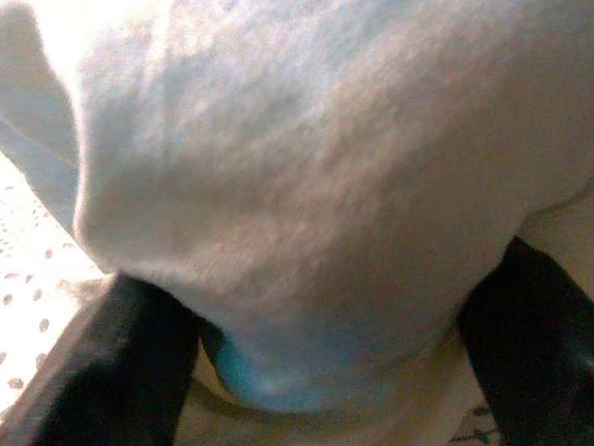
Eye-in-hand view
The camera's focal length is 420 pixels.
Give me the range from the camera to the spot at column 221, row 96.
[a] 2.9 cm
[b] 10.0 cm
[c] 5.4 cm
c

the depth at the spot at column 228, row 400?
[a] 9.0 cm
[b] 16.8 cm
a

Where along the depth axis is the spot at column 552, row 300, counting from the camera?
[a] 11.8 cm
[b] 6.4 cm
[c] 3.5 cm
b

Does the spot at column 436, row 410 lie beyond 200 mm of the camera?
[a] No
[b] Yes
a

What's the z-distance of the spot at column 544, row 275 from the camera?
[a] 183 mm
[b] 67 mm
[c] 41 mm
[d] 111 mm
b

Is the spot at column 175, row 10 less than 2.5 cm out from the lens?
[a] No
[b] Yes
a

